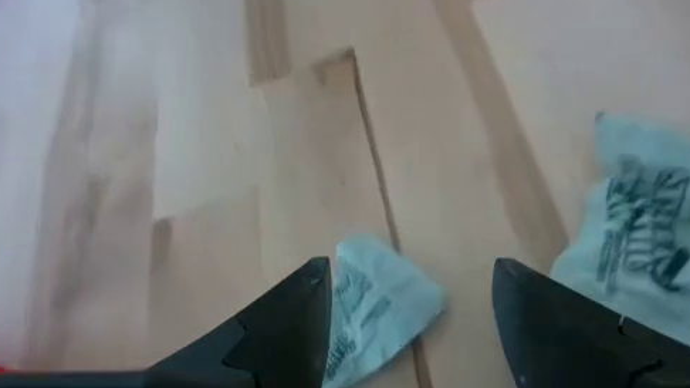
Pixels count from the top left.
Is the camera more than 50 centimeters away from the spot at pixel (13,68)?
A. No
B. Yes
A. No
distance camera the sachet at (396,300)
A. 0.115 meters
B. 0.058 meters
A. 0.115 meters
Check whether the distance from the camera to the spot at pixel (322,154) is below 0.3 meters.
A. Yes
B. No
A. Yes
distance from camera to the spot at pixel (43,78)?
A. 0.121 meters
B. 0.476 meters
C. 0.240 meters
C. 0.240 meters
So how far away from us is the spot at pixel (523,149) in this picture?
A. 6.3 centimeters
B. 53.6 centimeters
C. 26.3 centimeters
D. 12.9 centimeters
D. 12.9 centimeters
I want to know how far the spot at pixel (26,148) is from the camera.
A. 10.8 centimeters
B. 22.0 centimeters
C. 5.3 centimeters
B. 22.0 centimeters
